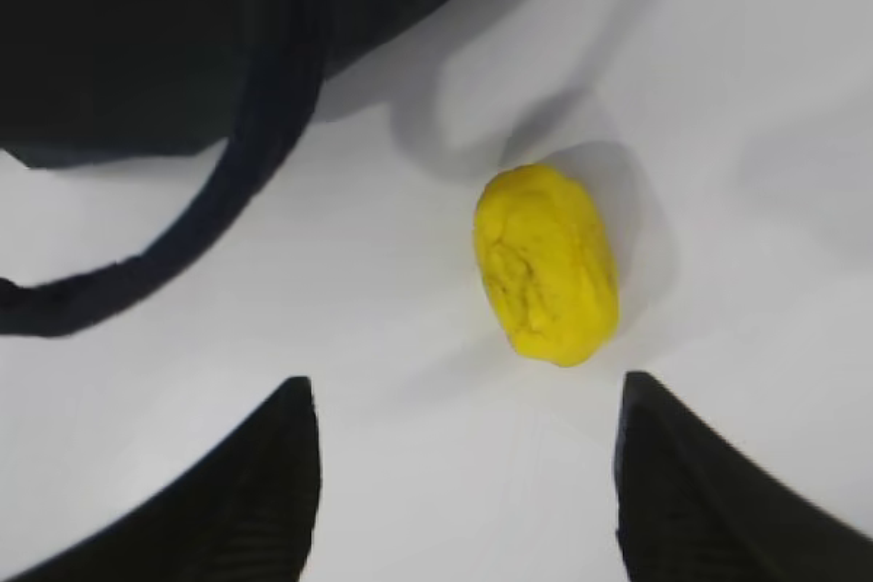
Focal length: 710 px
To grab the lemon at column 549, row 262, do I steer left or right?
Right.
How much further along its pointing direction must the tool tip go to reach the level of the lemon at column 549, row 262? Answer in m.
0.111 m.
